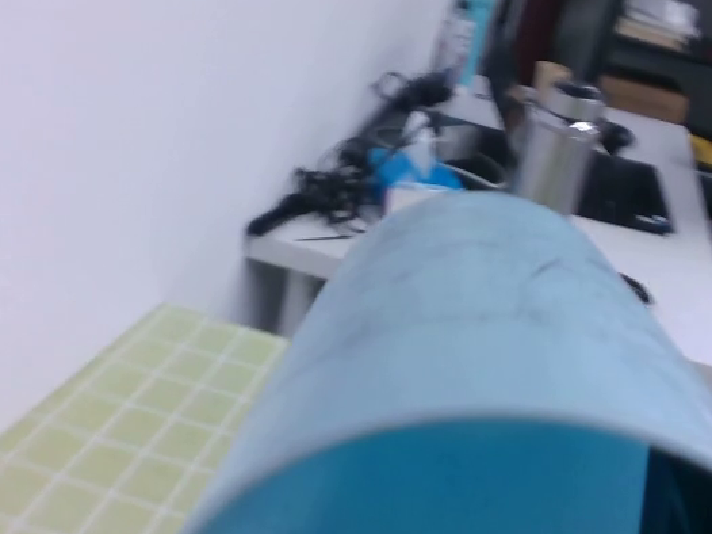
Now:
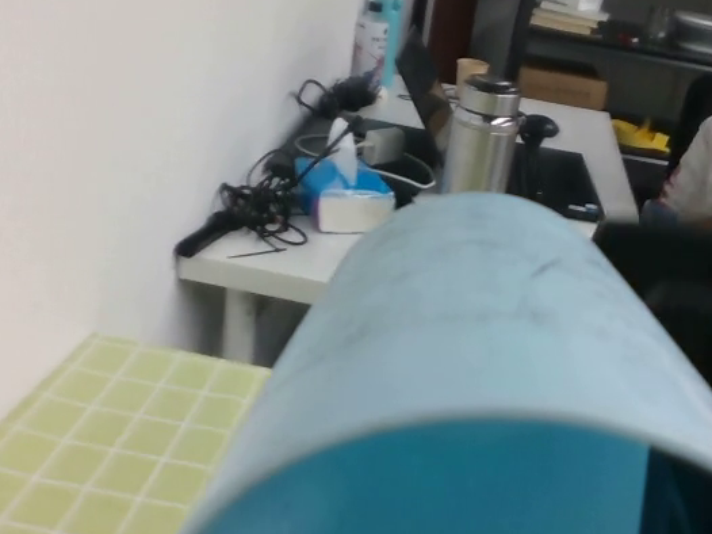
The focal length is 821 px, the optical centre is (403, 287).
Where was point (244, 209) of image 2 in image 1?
[316, 194]
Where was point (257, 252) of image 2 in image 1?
[324, 237]
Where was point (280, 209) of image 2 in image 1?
[351, 197]
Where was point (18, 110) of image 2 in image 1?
[112, 78]
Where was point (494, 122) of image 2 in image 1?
[573, 126]
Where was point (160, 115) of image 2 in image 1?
[244, 95]
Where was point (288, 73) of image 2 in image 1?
[373, 68]
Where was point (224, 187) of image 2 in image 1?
[298, 171]
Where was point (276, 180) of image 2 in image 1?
[351, 168]
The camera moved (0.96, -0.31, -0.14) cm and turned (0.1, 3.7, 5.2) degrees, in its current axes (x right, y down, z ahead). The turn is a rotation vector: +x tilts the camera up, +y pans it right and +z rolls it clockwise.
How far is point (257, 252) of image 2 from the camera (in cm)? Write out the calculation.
Match in image 1: (324, 237)
Lens distortion: small
With the camera's turn undone = (324, 237) rotated by (-0.1, -3.7, -5.2) degrees = (266, 248)
Parallax in x = 266 − 257 = 9 px, too small to triangulate
Depth ≈ 82.9 cm
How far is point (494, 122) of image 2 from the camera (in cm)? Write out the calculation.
Match in image 1: (573, 126)
Lens distortion: small
With the camera's turn undone = (573, 126) rotated by (-0.1, -3.7, -5.2) degrees = (503, 117)
Parallax in x = 503 − 494 = 9 px, too small to triangulate
Depth ≈ 73.4 cm
